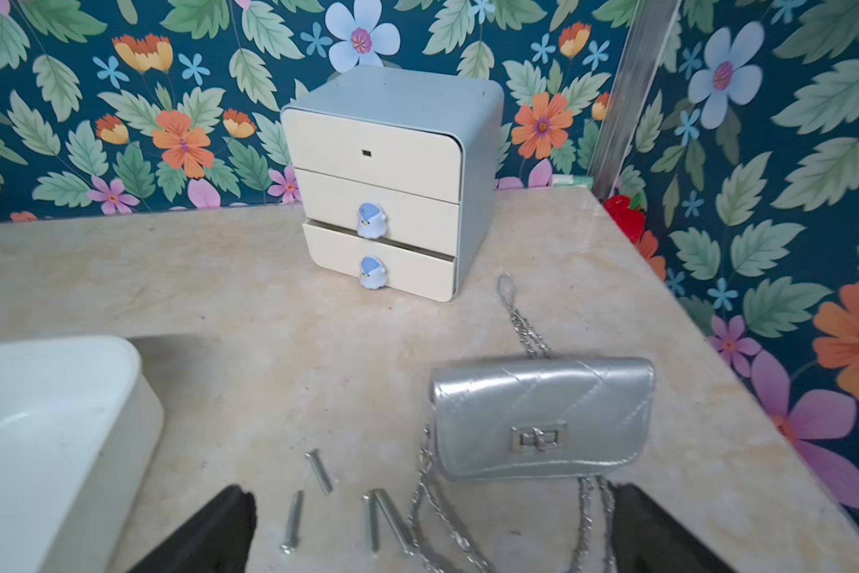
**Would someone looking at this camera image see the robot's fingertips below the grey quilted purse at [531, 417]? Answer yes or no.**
Yes.

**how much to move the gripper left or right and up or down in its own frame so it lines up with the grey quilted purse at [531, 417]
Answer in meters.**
Right 0.070 m, down 0.069 m.

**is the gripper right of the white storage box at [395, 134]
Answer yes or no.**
Yes.

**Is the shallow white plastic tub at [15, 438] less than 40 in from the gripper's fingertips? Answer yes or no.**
Yes.

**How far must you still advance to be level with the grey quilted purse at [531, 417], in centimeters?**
10.5 cm.

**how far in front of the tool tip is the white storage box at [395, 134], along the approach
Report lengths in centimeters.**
25.4 cm.

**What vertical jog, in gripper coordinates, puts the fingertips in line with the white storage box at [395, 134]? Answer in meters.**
Up 0.064 m.

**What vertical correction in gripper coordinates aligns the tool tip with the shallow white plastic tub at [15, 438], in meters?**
Down 0.137 m.

